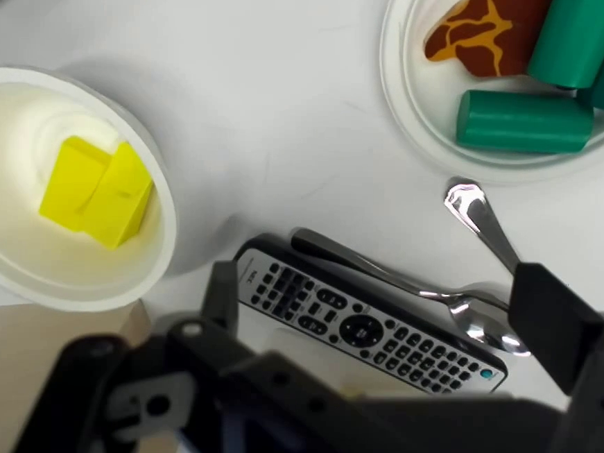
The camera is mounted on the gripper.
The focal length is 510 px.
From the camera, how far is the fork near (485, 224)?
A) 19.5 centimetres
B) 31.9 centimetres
B
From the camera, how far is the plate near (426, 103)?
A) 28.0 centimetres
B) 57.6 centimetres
A
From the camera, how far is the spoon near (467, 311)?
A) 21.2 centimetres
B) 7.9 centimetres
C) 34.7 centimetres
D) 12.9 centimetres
C
